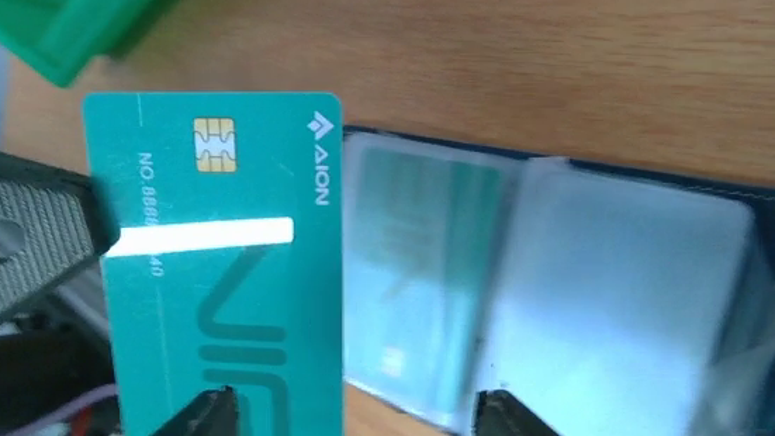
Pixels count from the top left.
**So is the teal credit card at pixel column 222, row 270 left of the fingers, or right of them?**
Left

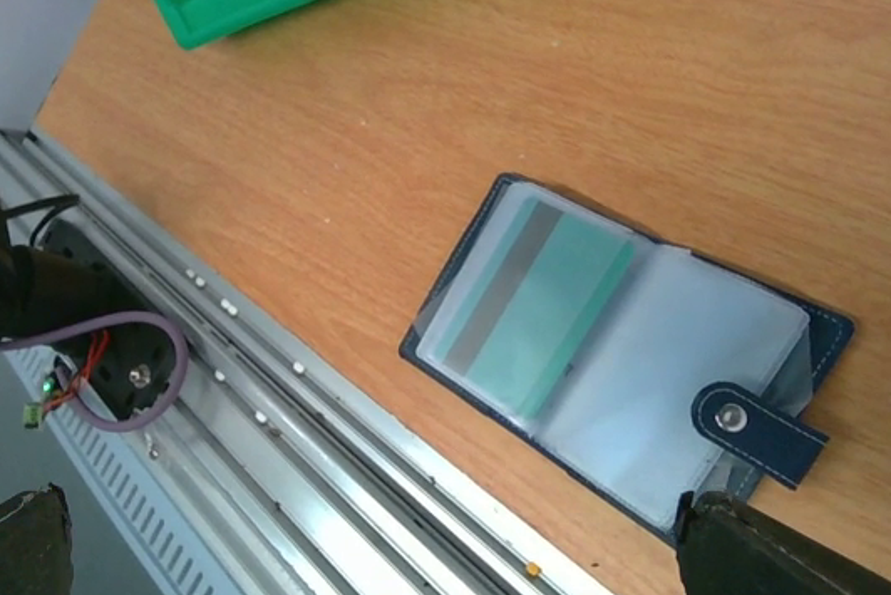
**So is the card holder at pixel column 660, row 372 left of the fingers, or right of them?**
Right

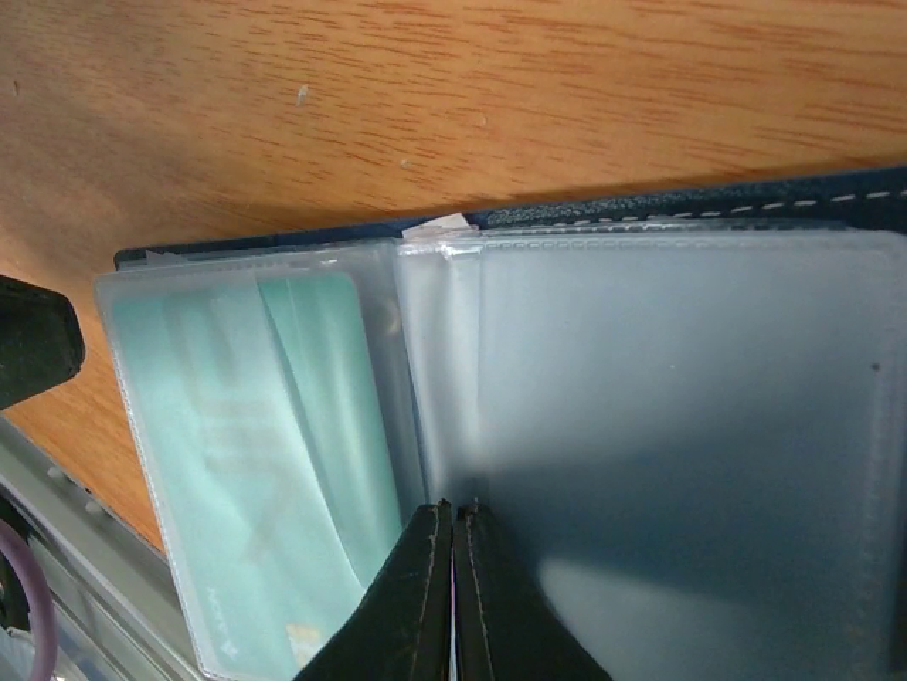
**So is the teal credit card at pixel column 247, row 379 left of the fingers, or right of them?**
Left

